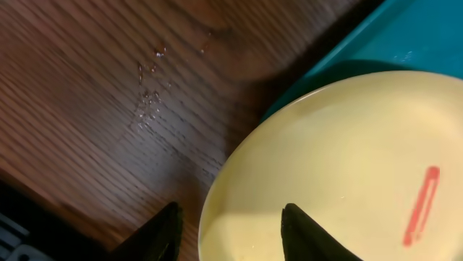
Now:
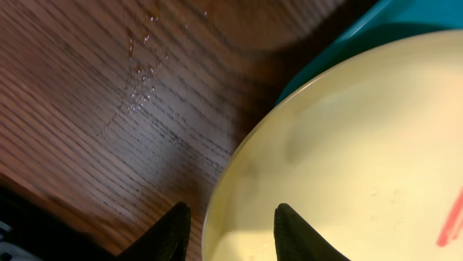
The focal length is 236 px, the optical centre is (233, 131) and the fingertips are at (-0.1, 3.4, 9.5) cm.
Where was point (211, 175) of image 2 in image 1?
[207, 184]
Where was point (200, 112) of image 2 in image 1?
[197, 130]
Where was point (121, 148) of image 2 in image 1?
[129, 161]
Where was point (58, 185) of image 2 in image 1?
[71, 194]
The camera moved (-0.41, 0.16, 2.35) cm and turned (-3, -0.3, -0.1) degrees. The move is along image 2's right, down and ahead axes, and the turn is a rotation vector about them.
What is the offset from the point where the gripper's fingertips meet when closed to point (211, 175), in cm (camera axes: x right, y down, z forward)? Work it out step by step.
Same point in image 1: (207, 184)
Lens distortion: small
Without the rotation = (207, 184) rotated by (3, 0.3, 0.1) degrees = (208, 171)
Parallax in y = 171 − 175 = -4 px, too small to triangulate
Estimated depth ≈ 14.6 cm
Right of the camera = (x − centre x) × depth ÷ focal length = (211 − 233) × 14.6 ÷ 236 = -1.4 cm
Down from the camera = (y − centre y) × depth ÷ focal length = (175 − 131) × 14.6 ÷ 236 = 2.7 cm
Offset = (right, down, depth) − fingertips = (-1.4, 2.7, 14.6) − (-0.1, 3.4, 9.5) = (-1.3, -0.7, 5.1) cm
If I closed now, would that point be between the fingertips? no
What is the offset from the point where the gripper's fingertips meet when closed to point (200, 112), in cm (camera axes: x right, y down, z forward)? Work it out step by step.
Same point in image 1: (197, 130)
Lens distortion: small
Without the rotation = (197, 130) rotated by (3, 0.3, 0.1) degrees = (198, 118)
Parallax in y = 118 − 112 = 6 px, too small to triangulate
Estimated depth ≈ 12.8 cm
Right of the camera = (x − centre x) × depth ÷ focal length = (200 − 233) × 12.8 ÷ 236 = -1.8 cm
Down from the camera = (y − centre y) × depth ÷ focal length = (112 − 131) × 12.8 ÷ 236 = -1.0 cm
Offset = (right, down, depth) − fingertips = (-1.8, -1.0, 12.8) − (-0.1, 3.4, 9.5) = (-1.7, -4.4, 3.3) cm
If I closed now, would that point be between the fingertips? no
